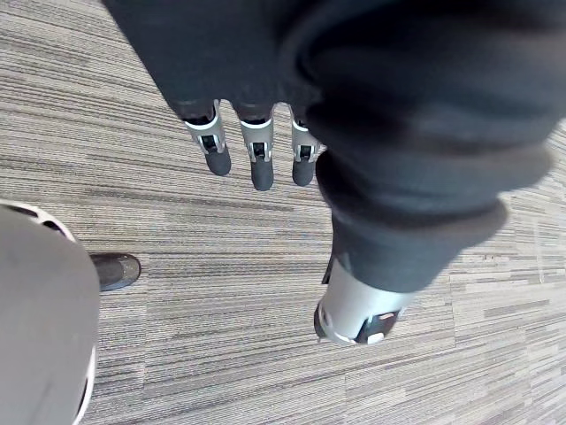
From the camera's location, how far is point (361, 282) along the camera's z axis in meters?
0.085

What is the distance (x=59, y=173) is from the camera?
47.1 cm

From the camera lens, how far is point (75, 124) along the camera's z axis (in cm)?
48.9

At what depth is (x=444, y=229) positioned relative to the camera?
6.2 cm

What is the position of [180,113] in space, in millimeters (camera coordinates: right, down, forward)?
(-44, -44, 105)

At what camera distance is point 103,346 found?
0.473 meters

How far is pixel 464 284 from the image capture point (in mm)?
984

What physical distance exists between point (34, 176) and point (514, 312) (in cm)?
162.6

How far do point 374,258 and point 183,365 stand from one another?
0.579 metres

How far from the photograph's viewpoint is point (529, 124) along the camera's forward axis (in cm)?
5.2

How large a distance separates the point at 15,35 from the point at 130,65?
187mm

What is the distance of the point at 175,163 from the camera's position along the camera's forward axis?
0.560m

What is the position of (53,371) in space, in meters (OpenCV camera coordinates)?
(-0.141, 0.087, 0.157)

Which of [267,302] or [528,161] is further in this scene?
[267,302]

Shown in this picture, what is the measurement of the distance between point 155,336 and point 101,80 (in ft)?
1.669

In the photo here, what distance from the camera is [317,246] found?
0.697 metres

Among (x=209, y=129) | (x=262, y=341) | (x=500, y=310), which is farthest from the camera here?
(x=500, y=310)

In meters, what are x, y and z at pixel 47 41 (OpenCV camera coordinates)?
(-0.453, -0.342, 0.481)

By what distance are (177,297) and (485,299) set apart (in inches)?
44.15

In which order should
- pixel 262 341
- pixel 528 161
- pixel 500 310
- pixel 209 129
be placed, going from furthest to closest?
pixel 500 310
pixel 262 341
pixel 209 129
pixel 528 161

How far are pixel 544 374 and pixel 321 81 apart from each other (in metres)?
1.799

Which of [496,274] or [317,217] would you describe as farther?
[496,274]

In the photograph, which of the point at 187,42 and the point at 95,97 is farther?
the point at 95,97
